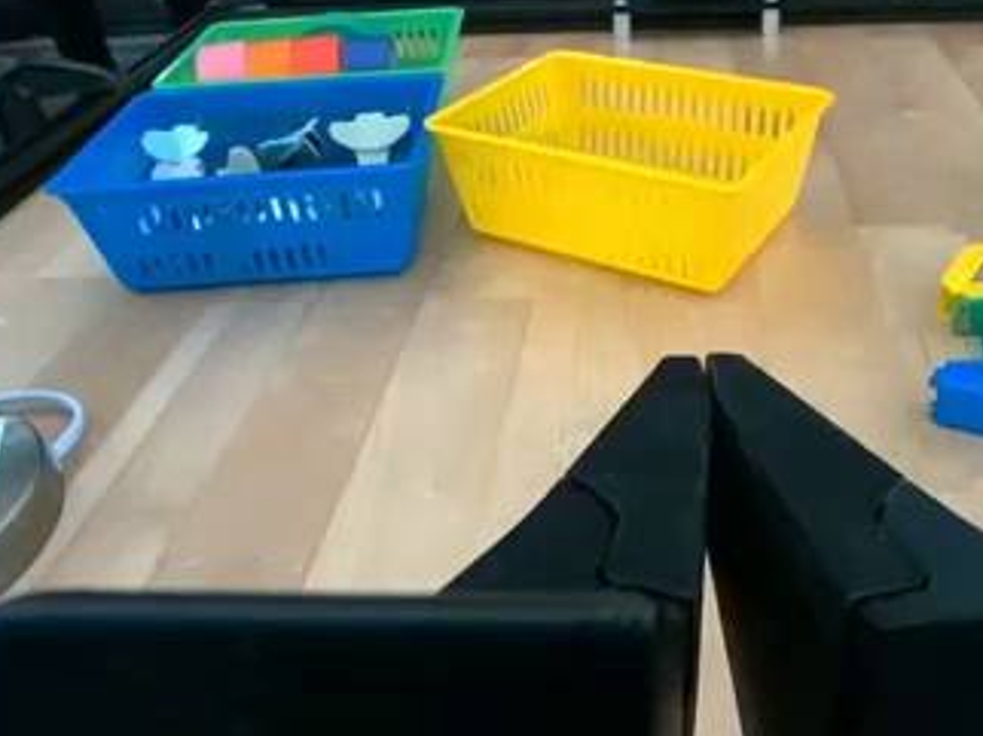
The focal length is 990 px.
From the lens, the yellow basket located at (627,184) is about 0.392 meters away.
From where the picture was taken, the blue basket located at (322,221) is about 0.411 meters away.
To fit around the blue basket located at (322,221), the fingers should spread 0.146 meters.
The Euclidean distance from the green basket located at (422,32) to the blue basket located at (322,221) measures 0.211 meters.
